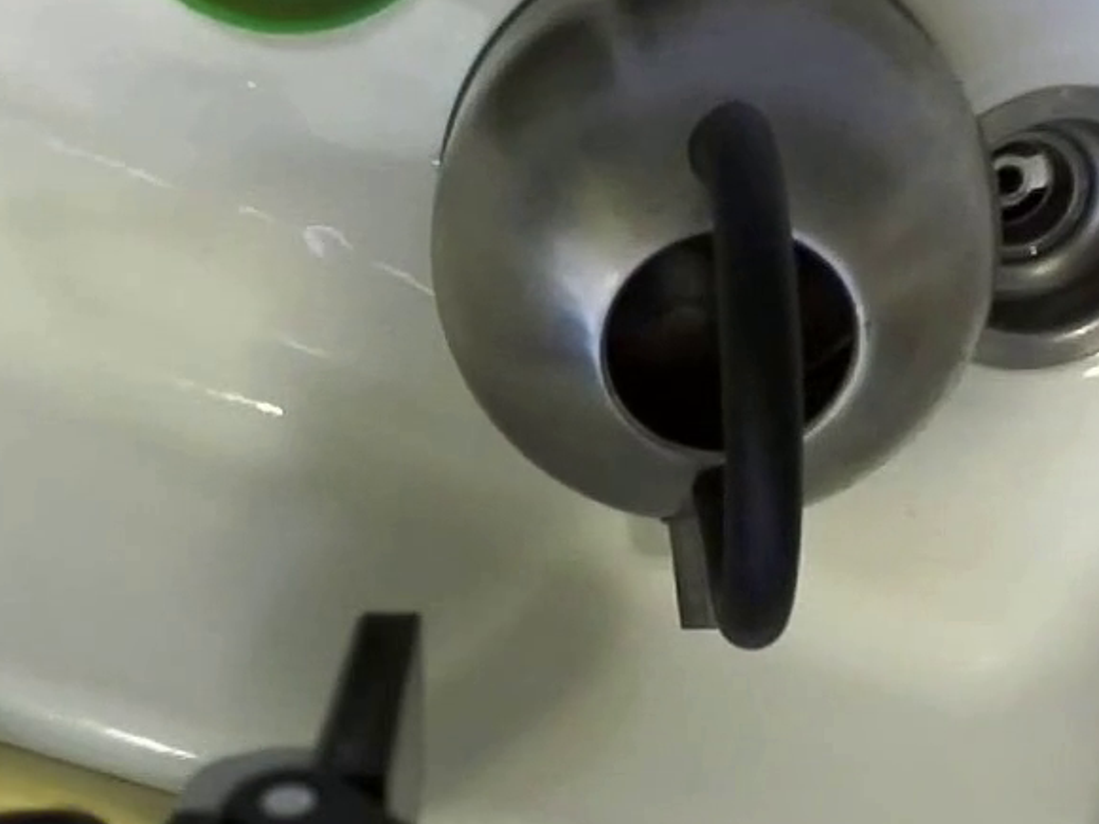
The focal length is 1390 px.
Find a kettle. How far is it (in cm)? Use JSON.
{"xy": [648, 152], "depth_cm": 41.3}
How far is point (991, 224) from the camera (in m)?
0.420
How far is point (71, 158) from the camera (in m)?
0.514
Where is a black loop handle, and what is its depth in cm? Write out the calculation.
Location: (751, 493)
Opposite edges: (744, 103), (750, 648)
Size in pixels = √((750 − 744)² + (648 − 103)²) = 545 px
Physical size ≈ 14.5 cm
Distance = focal length × physical size ÷ size in pixels = 1390 × 14.5 ÷ 545 = 37.0 cm
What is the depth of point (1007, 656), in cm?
60.4
